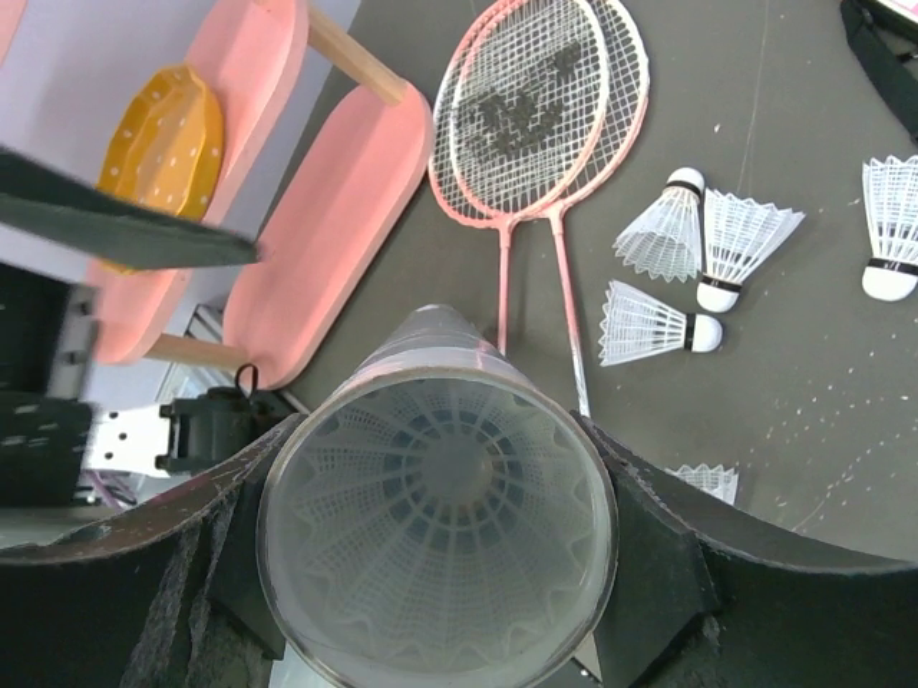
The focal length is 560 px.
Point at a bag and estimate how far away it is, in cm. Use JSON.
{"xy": [868, 50], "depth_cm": 36.7}
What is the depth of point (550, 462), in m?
0.110
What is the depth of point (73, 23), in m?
0.590
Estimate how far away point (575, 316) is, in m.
0.461
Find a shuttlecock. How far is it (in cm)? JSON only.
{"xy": [661, 242], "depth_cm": 39.4}
